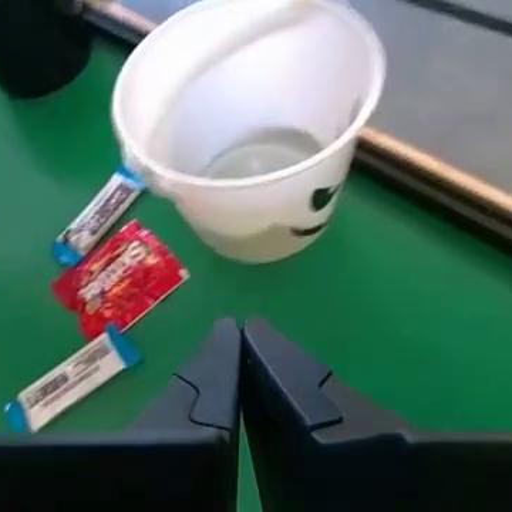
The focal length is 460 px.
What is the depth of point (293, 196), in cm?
24.3
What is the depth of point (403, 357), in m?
0.277
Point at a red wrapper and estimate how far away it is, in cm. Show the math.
Position in the image: (131, 270)
Edge pixels: (78, 313), (165, 247)
Span in pixels = √((165 - 78)² + (313 - 247)²) = 109 px
Actual span ≈ 7.9 cm
Depth = focal length × actual span / span in pixels = 460 × 7.9 / 109 = 33.3 cm
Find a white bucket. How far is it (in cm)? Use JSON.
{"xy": [249, 86], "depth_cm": 33.2}
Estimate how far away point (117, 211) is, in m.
0.363
